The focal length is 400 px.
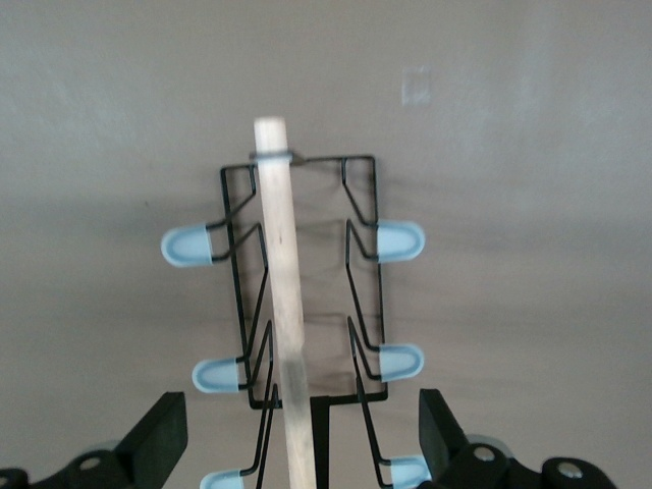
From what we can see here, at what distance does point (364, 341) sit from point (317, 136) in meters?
0.19

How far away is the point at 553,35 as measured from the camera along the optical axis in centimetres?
31.9

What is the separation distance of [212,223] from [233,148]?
67 millimetres

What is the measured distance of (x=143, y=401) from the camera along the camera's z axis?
0.38 metres

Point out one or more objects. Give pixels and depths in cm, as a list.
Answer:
- rack (361, 296): 36.2 cm
- rod (283, 305): 17.8 cm

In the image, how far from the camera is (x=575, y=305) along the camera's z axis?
364 millimetres

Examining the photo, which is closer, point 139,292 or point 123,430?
point 139,292

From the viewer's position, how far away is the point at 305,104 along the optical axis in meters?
0.33

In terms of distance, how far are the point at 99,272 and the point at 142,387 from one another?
11.8 centimetres

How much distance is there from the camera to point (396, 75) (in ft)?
1.07

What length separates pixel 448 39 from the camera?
1.049ft

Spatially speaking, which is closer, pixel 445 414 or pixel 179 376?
pixel 445 414

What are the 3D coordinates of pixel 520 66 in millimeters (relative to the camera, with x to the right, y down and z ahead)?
(158, -151, 324)

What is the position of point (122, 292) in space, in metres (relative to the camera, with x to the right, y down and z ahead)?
(-0.189, 0.040, 0.360)

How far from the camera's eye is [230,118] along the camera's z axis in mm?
331

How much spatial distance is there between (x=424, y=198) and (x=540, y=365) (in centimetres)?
19.9

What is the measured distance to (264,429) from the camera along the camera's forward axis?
386 millimetres
